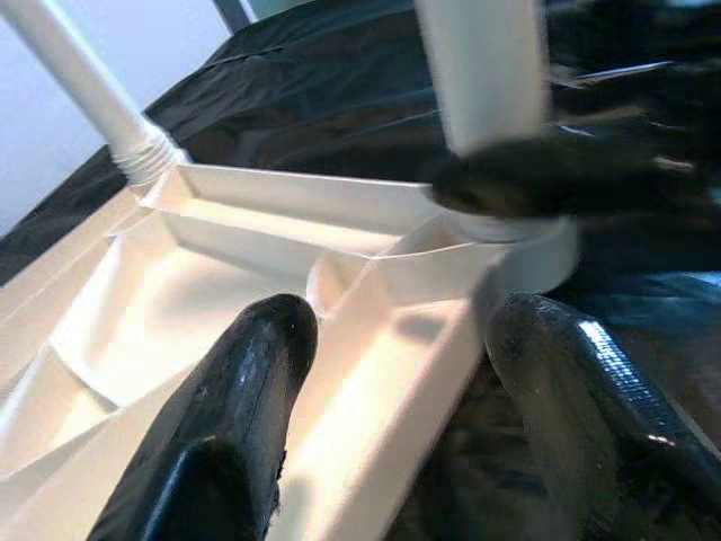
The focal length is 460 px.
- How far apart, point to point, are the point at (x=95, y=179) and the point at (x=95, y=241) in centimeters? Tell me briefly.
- Close to 22.8 centimetres.
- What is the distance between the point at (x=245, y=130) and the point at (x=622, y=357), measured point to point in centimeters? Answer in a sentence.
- They're about 38.9 centimetres apart.
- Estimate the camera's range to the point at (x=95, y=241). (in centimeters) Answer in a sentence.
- It's 30.9 centimetres away.
